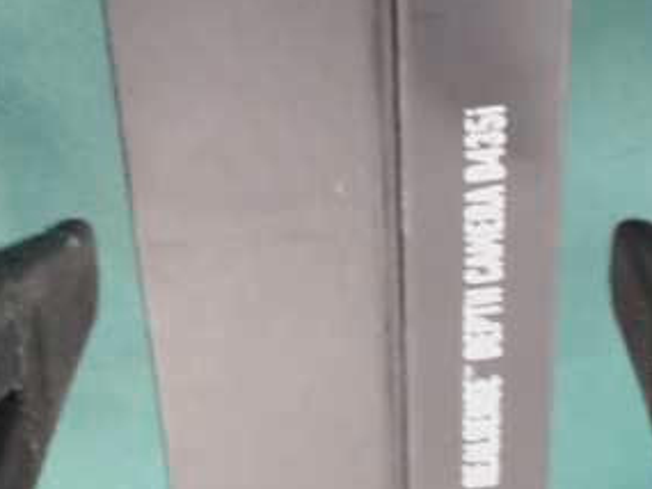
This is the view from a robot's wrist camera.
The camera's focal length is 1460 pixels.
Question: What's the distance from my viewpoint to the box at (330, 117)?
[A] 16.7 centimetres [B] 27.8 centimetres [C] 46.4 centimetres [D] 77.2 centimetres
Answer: [A]

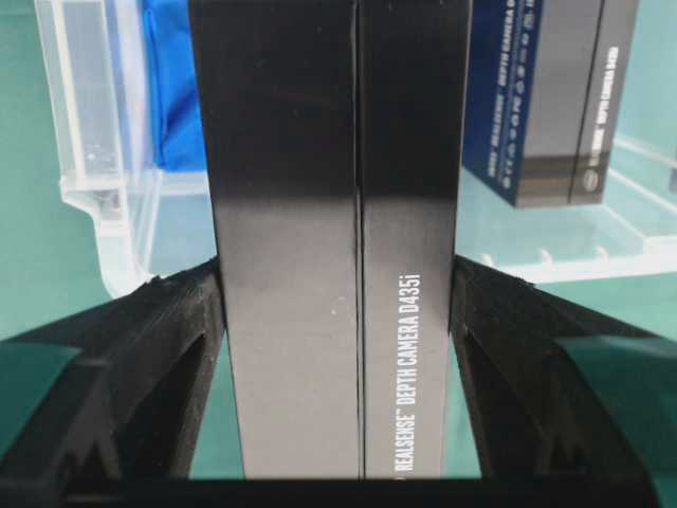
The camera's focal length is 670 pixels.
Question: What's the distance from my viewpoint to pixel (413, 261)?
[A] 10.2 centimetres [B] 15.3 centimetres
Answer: [B]

